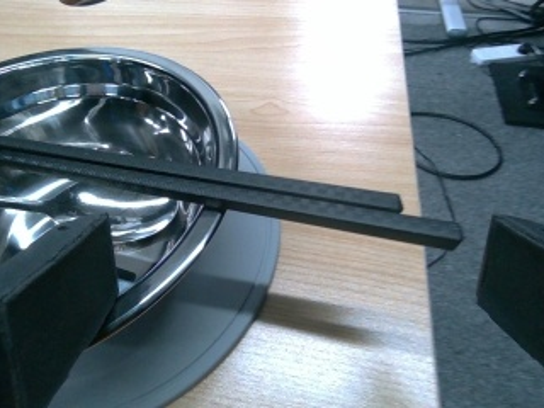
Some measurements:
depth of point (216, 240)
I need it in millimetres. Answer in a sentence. In camera coordinates, point (216, 240) has a depth of 155 millimetres.
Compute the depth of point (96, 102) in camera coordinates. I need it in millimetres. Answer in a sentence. Looking through the camera, point (96, 102) is about 164 millimetres away.
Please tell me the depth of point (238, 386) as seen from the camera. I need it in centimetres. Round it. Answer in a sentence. Point (238, 386) is at a depth of 13 centimetres.
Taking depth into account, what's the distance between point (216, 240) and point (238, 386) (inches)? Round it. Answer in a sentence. Point (238, 386) lies at a distance from point (216, 240) of about 2 inches.
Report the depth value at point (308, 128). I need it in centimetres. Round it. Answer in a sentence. The camera sees point (308, 128) at a depth of 20 centimetres.
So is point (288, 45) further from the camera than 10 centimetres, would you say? yes
